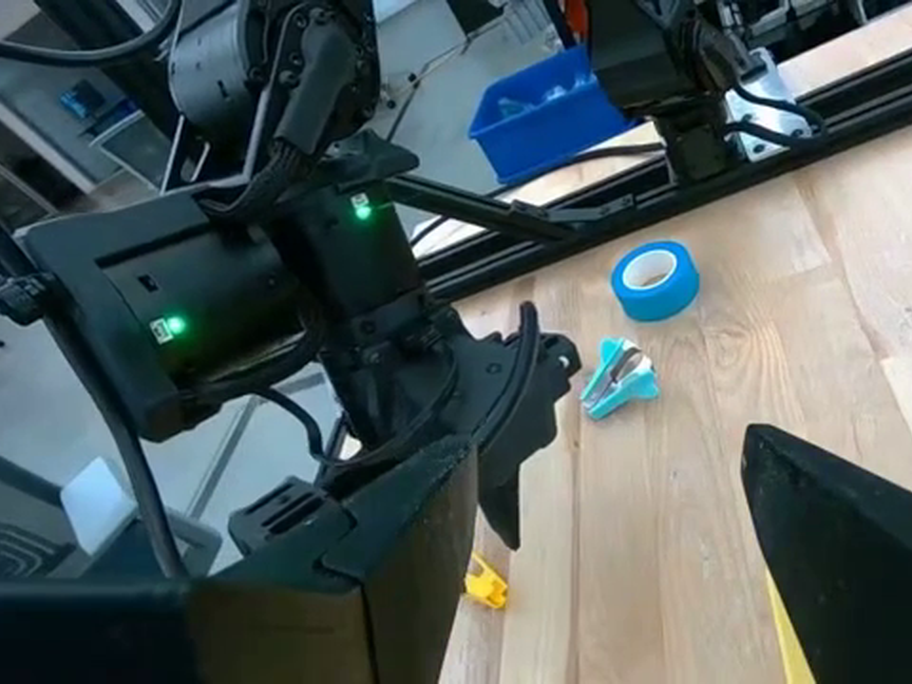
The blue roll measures 58 mm across.
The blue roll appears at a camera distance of 463 mm.
